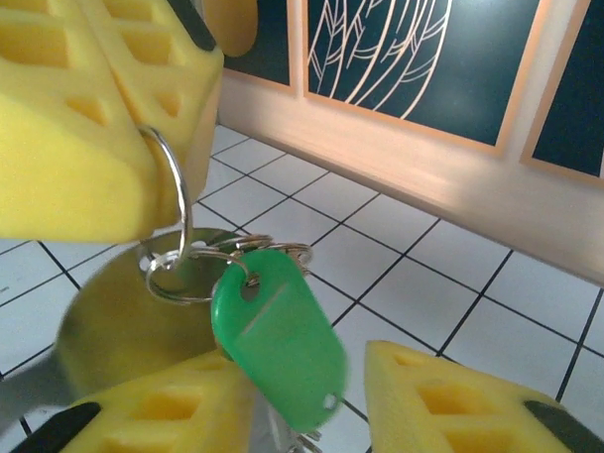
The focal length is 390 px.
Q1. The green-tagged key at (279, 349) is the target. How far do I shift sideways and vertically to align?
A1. Slide 0.7 centimeters to the left and 1.2 centimeters up.

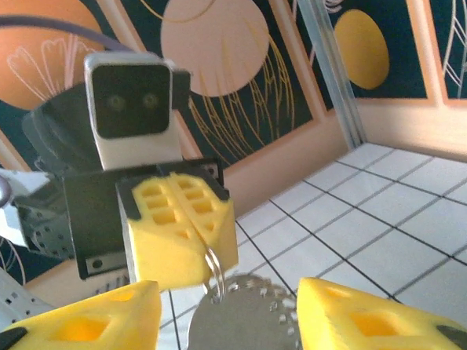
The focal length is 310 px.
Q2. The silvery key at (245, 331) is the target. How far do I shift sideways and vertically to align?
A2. Slide 0.7 centimeters to the right and 2.9 centimeters down.

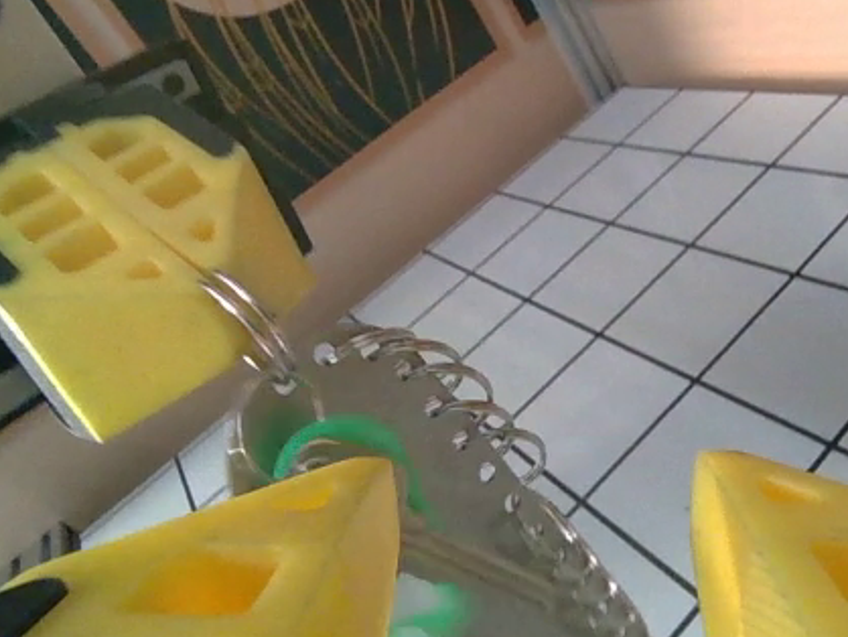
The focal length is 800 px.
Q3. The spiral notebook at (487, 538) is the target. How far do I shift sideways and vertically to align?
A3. Slide 1.0 centimeters to the left and 5.3 centimeters down.

